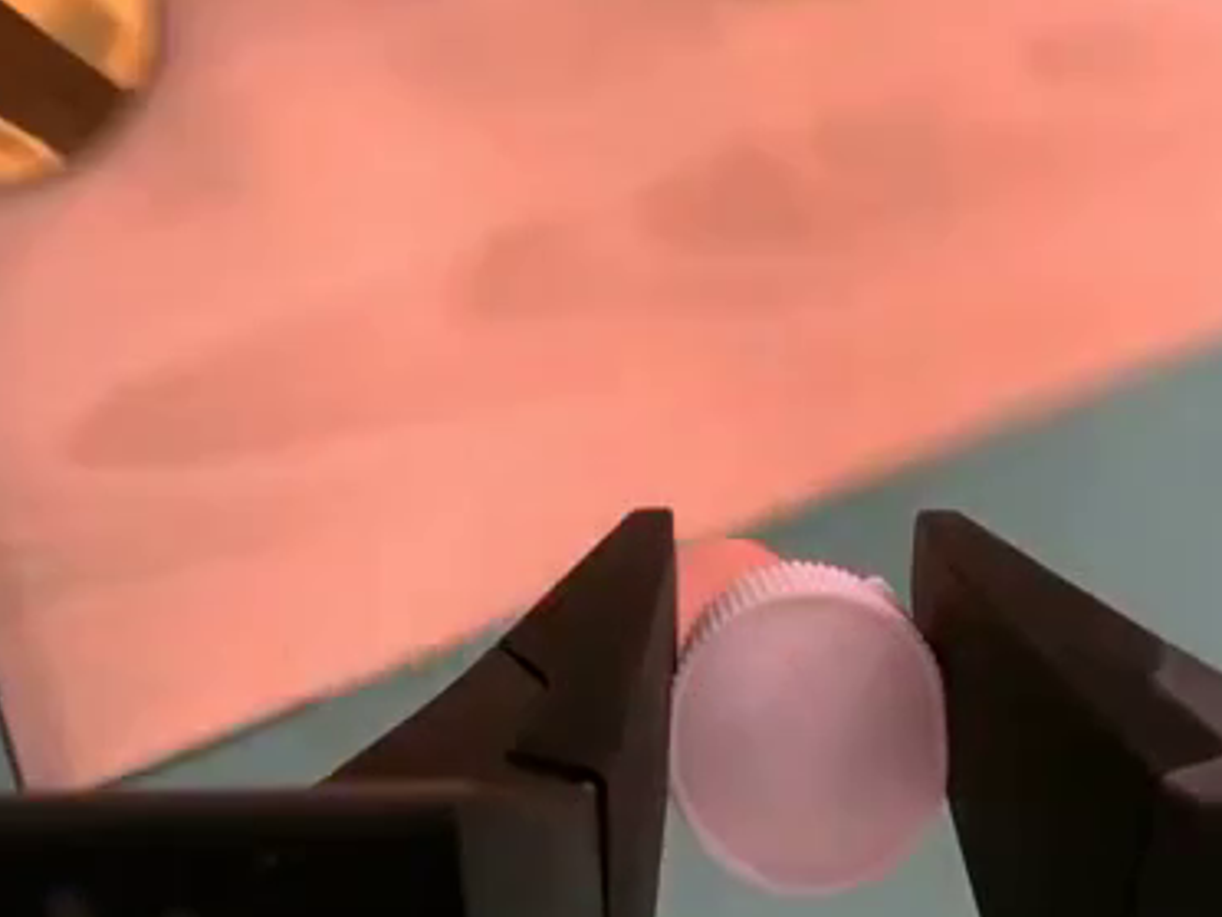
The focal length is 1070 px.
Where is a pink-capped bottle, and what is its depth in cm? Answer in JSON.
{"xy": [803, 731], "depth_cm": 9.3}
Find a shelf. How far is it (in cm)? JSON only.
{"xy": [760, 231], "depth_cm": 23.7}
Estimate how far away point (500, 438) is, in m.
0.231
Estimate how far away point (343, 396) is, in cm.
23.2
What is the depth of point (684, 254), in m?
0.236
